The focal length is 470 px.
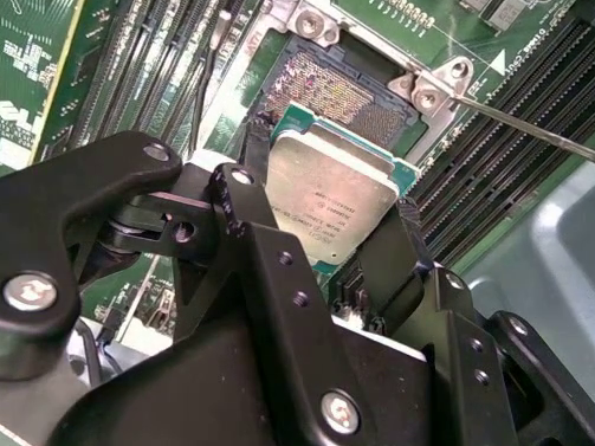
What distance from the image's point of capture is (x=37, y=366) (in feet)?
0.198

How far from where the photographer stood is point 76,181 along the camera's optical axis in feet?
0.274

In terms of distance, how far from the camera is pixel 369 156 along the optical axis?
0.468ft

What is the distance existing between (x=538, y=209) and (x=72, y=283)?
0.574 ft

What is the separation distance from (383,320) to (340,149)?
2.03 inches

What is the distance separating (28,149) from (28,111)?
0.054ft

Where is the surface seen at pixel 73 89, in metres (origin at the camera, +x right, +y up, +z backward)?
(-0.070, 0.042, -0.143)

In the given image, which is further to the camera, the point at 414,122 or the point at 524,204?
the point at 524,204

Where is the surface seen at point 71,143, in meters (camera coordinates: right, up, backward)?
(-0.082, 0.029, -0.168)

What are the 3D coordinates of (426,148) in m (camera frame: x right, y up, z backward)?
(0.047, 0.027, -0.172)

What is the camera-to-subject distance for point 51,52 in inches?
6.14

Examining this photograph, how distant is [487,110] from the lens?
138 millimetres

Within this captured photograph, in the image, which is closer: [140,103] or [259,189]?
[259,189]

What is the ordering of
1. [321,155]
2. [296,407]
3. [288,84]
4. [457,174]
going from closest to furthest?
[296,407]
[321,155]
[288,84]
[457,174]

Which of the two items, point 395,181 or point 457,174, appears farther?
point 457,174

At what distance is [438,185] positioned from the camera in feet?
0.581

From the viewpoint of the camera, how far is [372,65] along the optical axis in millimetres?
155

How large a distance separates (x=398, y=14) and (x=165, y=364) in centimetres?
12.8

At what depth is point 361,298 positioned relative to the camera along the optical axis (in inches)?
8.16

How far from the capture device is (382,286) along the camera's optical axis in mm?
139

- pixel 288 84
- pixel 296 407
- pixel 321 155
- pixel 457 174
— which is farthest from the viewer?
pixel 457 174

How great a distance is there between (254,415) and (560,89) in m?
0.148

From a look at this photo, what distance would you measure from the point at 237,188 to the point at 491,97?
104 millimetres
